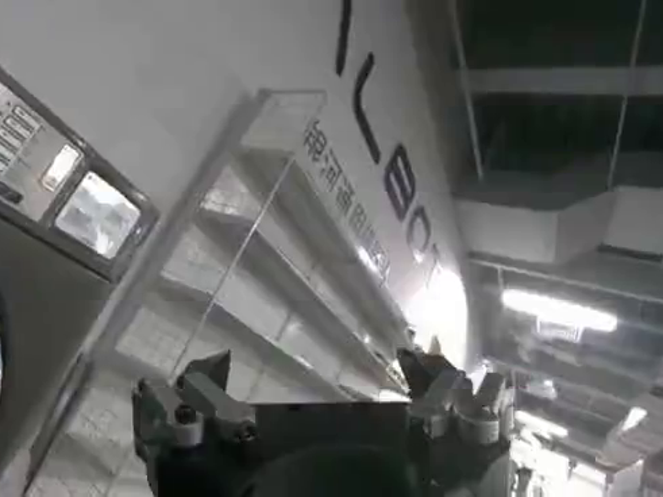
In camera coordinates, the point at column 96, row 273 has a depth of 58.1 cm.
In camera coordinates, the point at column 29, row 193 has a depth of 48.2 cm.
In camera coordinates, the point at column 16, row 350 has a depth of 50.1 cm.
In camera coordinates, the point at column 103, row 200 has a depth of 57.0 cm.
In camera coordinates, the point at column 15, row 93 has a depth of 45.3 cm.
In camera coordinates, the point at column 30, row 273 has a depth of 50.1 cm.
